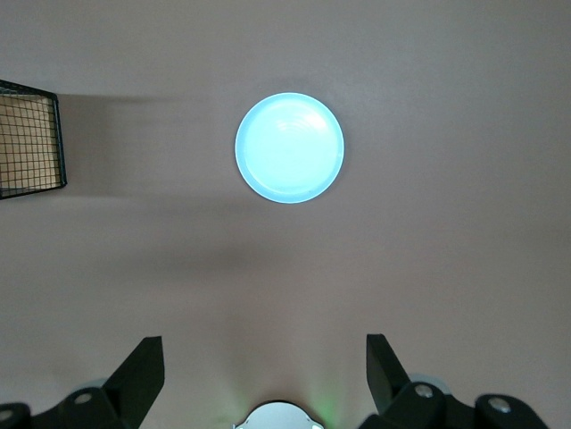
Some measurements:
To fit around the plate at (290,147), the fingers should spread 18.4cm.
